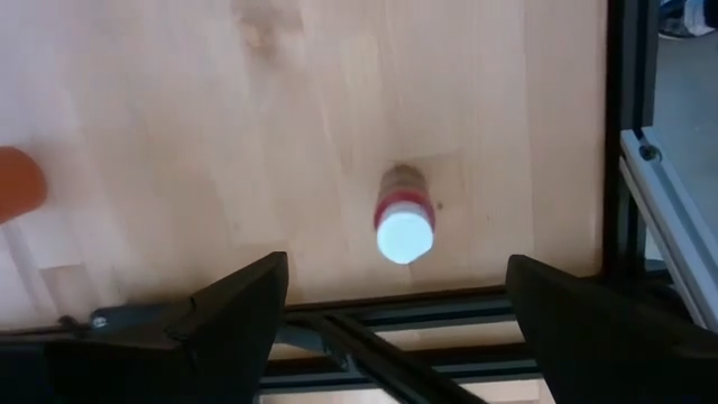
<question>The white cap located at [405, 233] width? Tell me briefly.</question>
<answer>Around 2.6cm across.</answer>
